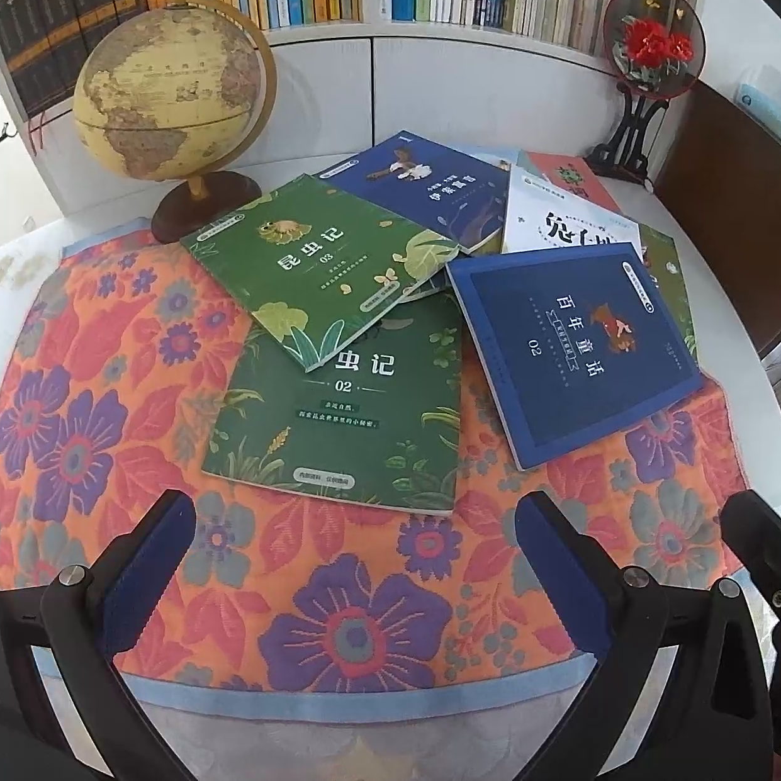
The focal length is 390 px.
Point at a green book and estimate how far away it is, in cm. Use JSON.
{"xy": [368, 427], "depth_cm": 25.2}
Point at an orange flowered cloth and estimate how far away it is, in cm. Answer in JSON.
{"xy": [291, 591], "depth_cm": 20.9}
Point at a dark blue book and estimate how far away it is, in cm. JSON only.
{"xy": [578, 339], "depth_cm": 26.5}
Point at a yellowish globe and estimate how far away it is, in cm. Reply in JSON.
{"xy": [165, 97], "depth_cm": 21.6}
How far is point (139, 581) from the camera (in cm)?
7.2
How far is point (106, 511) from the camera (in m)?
0.234
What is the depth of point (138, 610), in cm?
6.8
